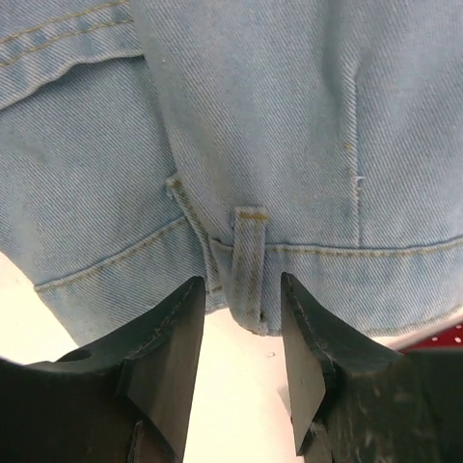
[request] how far till the fingertips are even with the waistband at pixel column 253, row 260
Give it in millimeters.
[reply] 8 millimetres
[request] What side-to-side motion aligns the claw with the waistband at pixel column 253, row 260 (millimeters)?
[reply] 4 millimetres right
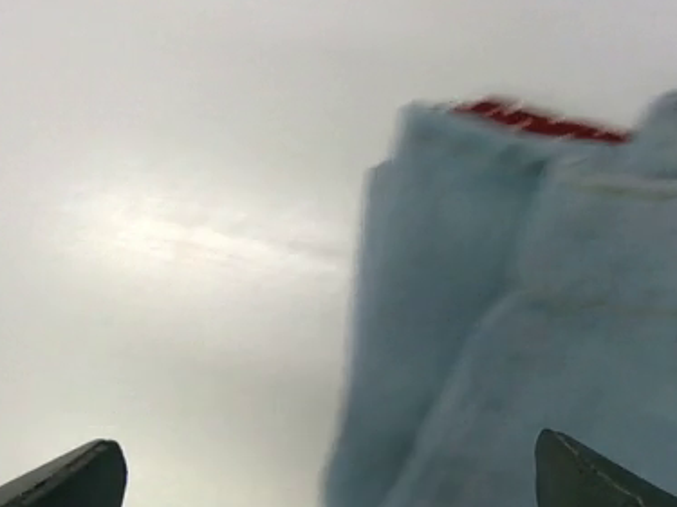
[request] how far till the fingertips are even with the dark red skirt at pixel column 538, row 114
a. 50 millimetres b. 90 millimetres c. 164 millimetres
[reply] c.
[request] What side-to-side motion aligns the claw with the folded light blue denim skirt at pixel column 639, row 374?
a. 106 millimetres left b. 106 millimetres right
[reply] b.
